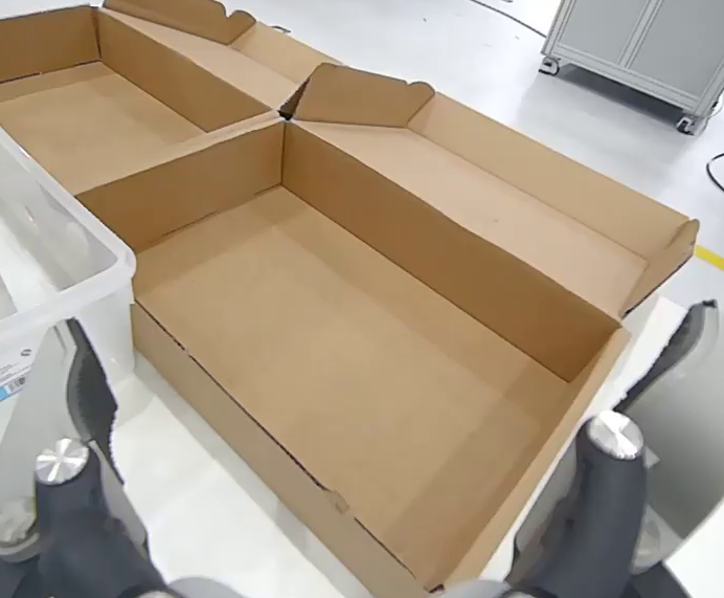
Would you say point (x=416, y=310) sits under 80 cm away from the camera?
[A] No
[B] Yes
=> B
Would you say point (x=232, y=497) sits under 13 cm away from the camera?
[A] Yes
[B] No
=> B
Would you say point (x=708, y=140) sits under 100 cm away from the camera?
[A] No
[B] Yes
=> A
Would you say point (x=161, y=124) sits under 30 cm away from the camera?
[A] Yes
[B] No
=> B
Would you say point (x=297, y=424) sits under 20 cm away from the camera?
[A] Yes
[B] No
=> B
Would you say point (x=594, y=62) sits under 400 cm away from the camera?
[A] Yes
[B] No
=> A
